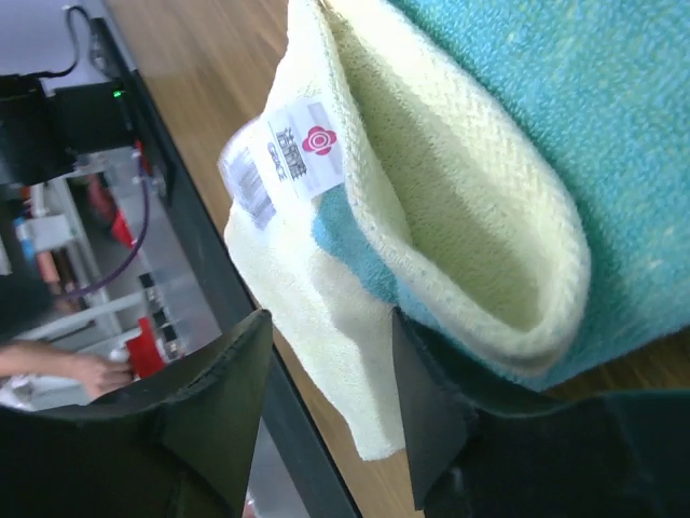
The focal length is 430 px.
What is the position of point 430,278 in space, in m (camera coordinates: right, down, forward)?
(0.019, 0.004, 0.097)

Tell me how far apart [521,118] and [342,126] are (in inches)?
1.61

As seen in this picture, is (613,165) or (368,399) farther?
(368,399)

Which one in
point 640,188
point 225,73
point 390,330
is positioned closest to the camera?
point 640,188

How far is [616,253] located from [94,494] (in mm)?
88

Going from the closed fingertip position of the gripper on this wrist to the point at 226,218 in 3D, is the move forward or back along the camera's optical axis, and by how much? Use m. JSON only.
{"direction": "forward", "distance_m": 0.121}

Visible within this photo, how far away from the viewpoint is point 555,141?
79 millimetres

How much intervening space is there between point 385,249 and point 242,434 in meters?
0.057

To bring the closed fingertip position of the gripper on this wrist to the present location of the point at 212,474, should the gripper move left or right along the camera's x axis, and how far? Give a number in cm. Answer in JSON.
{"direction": "left", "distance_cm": 2.1}

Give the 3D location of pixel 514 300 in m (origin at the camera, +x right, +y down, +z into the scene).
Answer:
(0.037, 0.008, 0.093)

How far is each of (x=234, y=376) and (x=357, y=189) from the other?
0.052 metres

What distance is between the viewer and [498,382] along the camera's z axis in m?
0.082

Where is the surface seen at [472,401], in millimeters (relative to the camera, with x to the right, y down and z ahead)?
(20, 23, 69)

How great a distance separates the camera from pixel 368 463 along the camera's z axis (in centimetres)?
22.6

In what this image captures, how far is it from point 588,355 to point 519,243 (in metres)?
0.027

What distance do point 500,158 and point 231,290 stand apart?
0.268 metres

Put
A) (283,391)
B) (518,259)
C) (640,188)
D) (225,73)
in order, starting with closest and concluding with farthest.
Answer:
(640,188) → (518,259) → (225,73) → (283,391)

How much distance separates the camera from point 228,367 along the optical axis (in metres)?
0.093

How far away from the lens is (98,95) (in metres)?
0.389

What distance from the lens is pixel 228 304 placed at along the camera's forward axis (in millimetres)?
345

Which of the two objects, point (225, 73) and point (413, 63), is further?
point (225, 73)

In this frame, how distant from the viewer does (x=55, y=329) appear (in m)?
1.777

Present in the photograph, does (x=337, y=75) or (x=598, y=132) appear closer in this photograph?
(x=598, y=132)

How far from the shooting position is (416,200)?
4.21 inches

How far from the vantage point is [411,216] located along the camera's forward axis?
10.9cm

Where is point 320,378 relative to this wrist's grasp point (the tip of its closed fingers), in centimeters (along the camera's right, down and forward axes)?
(-0.6, 2.9, 2.7)

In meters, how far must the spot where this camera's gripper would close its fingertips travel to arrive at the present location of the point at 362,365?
0.022
